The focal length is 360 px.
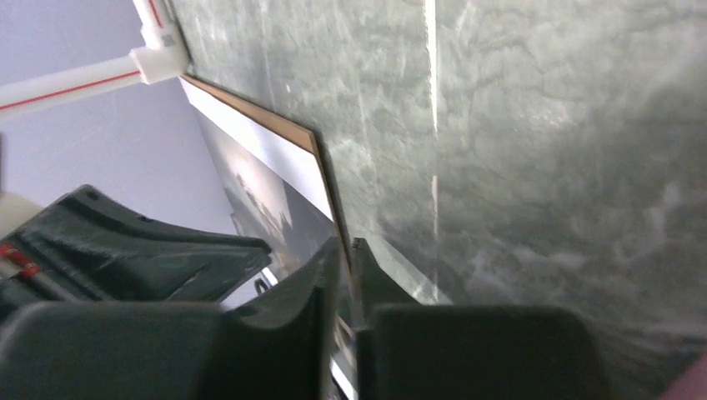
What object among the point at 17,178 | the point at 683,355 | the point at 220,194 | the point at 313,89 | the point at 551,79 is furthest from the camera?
the point at 220,194

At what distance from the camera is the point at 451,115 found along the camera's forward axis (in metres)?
0.090

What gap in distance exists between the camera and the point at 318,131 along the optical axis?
166 millimetres

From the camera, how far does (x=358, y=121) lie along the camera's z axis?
13.1cm

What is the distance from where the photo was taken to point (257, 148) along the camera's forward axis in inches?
10.60

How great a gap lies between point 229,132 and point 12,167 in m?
0.370

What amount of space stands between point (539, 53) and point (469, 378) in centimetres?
5.7

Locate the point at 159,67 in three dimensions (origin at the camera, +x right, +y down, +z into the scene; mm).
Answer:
(-195, -128, 349)

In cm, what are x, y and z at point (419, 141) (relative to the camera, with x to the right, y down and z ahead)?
(1.7, -1.7, 10.6)

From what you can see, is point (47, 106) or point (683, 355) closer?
point (683, 355)

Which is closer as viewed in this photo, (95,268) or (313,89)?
(313,89)

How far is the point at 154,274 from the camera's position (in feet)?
0.708

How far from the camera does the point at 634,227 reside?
63 millimetres

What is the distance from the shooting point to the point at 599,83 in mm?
58

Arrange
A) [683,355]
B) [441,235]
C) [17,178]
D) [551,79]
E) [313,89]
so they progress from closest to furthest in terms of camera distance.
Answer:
[683,355]
[551,79]
[441,235]
[313,89]
[17,178]

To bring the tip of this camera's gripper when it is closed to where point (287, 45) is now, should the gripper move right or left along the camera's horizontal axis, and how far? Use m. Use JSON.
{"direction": "left", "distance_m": 0.026}

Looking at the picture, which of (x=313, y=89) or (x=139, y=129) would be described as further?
(x=139, y=129)

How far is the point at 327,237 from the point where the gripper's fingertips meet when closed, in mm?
64

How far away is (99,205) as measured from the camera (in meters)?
0.218

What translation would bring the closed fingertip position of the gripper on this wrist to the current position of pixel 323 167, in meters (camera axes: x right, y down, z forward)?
(-0.012, -0.034, 0.029)

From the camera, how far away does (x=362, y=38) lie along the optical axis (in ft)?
0.356

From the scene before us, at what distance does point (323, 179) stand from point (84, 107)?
18.81 inches

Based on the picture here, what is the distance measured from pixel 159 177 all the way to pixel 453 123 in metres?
0.594

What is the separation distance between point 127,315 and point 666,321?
84mm

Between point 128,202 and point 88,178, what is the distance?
0.212 ft

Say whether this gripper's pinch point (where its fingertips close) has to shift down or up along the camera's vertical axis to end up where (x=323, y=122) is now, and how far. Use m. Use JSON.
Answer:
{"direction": "up", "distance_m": 0.051}

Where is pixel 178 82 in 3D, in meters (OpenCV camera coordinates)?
(-0.264, -0.168, 0.523)
